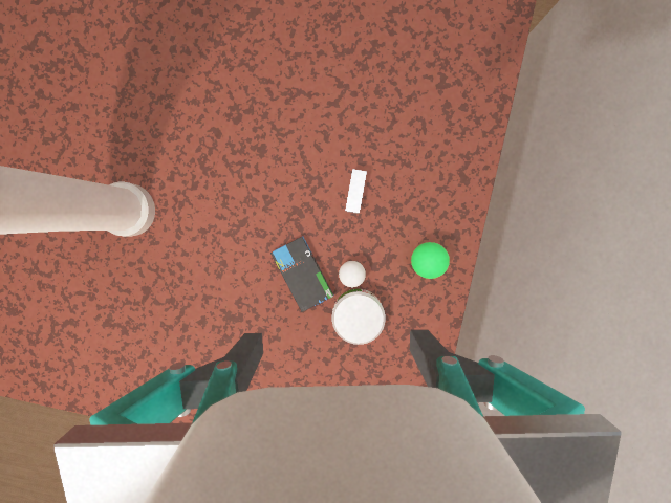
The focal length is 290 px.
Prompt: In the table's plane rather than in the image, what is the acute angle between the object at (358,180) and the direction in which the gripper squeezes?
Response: 79 deg

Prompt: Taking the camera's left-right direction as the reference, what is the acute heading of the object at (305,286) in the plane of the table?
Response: 63 deg

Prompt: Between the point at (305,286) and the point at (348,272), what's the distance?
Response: 8.0 cm

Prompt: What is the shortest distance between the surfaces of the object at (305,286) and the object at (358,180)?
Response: 8.2 cm

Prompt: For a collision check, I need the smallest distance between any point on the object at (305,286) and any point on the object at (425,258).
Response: 13.6 cm

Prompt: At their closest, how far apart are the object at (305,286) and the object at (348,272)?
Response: 2.4 cm

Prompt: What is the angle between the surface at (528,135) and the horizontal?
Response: 90 deg

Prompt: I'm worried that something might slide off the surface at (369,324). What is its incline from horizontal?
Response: 0 deg

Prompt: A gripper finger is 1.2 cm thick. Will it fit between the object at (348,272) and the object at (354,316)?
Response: No

